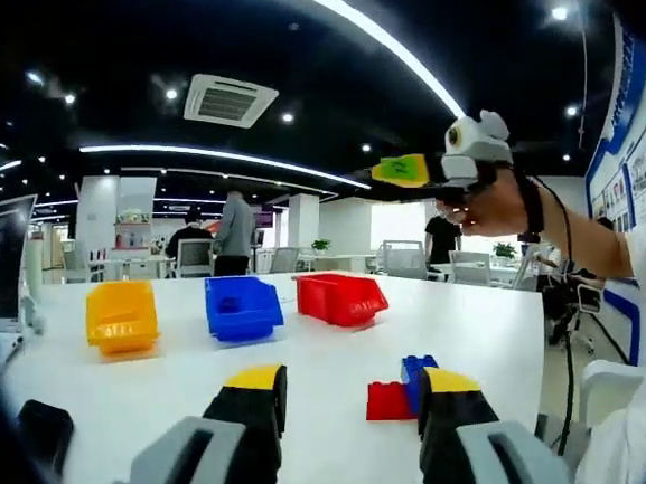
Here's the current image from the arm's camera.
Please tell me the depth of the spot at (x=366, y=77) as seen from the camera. From the lens, the spot at (x=366, y=77) is about 2186 millimeters away.
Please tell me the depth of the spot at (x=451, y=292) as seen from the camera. From the lens, the spot at (x=451, y=292) is about 709 millimeters away.
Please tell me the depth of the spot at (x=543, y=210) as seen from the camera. From the lens, the spot at (x=543, y=210) is about 185 millimeters away.
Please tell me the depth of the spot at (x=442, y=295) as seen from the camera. From the lens, the spot at (x=442, y=295) is about 662 millimeters away.
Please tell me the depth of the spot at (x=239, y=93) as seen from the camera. From the lens, the spot at (x=239, y=93) is about 1991 millimeters away.
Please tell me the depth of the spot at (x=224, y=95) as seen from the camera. From the lens, the spot at (x=224, y=95) is about 1979 millimeters away.
